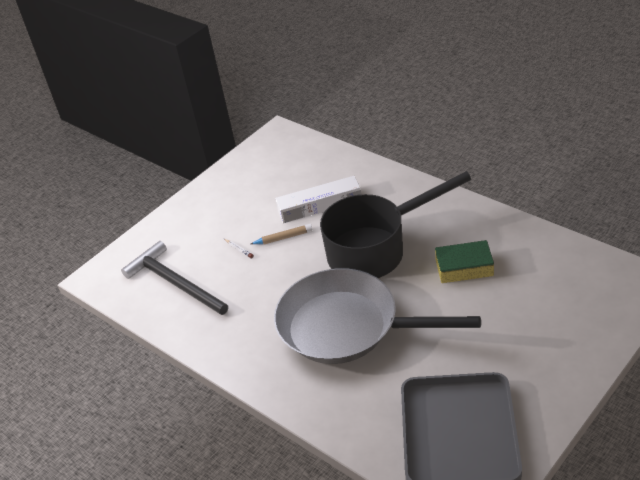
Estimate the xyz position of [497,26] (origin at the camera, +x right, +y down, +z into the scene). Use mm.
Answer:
(733, -882, 3878)

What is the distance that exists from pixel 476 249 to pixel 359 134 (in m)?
1.587

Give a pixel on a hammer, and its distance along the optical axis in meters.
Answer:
(172, 277), 2.001 meters

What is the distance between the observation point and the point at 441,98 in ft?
11.644

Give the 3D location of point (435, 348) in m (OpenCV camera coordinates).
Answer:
(0.221, 0.207, 1.795)

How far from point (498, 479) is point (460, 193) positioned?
76.3 cm

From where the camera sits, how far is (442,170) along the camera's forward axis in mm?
3231

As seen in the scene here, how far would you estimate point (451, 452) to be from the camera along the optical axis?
1.615 m

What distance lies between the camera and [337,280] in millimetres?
1929

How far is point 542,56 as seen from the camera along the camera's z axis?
144.53 inches

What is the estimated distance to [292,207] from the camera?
2099mm

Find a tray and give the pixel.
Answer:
(459, 428)

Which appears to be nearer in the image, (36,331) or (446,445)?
(446,445)

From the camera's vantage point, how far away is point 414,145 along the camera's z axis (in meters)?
3.356

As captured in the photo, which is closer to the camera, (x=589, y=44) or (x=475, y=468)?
(x=475, y=468)

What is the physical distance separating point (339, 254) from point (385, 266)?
0.331 feet

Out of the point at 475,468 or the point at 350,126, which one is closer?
the point at 475,468

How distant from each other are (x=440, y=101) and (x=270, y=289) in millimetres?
1775

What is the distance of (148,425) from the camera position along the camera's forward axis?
2580 mm
